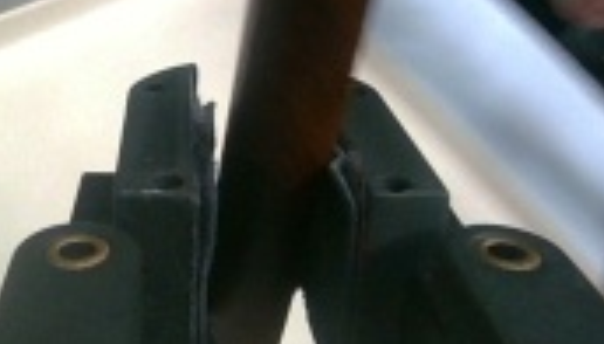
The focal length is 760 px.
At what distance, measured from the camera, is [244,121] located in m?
0.086

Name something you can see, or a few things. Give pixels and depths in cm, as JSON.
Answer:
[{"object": "brown handle", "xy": [296, 40], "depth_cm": 8.0}]

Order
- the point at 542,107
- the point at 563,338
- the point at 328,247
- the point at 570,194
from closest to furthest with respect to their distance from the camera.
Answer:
the point at 563,338
the point at 328,247
the point at 570,194
the point at 542,107

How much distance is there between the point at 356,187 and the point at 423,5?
0.431 m

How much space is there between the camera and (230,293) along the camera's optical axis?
94mm

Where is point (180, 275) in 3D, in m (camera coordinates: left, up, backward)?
(0.013, -0.011, -0.080)

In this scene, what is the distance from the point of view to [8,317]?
0.061 m

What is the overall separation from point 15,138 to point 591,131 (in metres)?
0.408

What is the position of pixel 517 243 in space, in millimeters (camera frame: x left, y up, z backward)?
(-20, -7, -78)

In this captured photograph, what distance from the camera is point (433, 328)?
0.079 metres

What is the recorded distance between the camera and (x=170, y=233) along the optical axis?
0.078 metres

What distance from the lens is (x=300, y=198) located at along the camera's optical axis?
0.293 feet

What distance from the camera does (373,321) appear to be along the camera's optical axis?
0.084 metres

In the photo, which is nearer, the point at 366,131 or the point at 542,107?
the point at 366,131

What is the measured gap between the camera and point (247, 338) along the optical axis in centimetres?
9.7

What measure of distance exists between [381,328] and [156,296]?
2.4cm

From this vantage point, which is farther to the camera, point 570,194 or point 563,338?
point 570,194
